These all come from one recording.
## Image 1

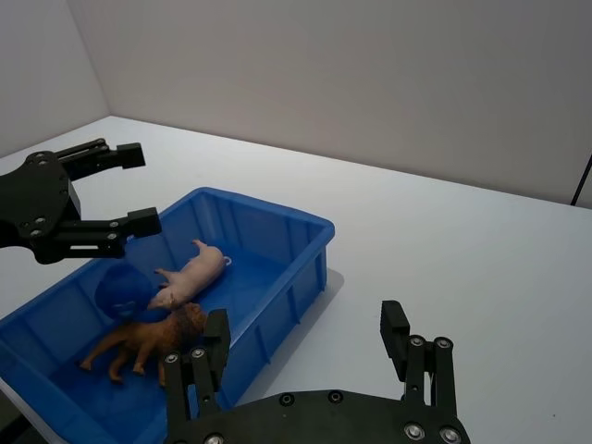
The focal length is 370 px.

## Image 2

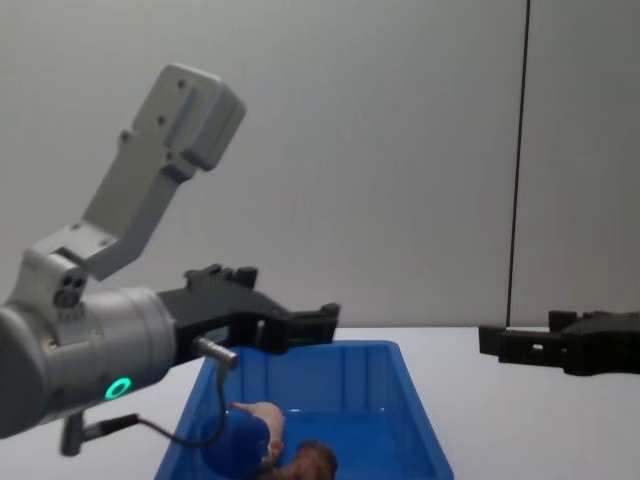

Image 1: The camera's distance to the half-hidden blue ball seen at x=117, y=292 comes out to 31.3 centimeters.
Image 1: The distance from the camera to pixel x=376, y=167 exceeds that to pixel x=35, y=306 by 26.2 centimeters.
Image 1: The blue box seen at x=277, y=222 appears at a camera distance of 36.7 centimeters.
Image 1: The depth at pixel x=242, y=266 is 40.1 centimeters.
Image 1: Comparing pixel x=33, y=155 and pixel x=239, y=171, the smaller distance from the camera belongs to pixel x=33, y=155.
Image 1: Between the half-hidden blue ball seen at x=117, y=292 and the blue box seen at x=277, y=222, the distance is 15.9 centimeters.
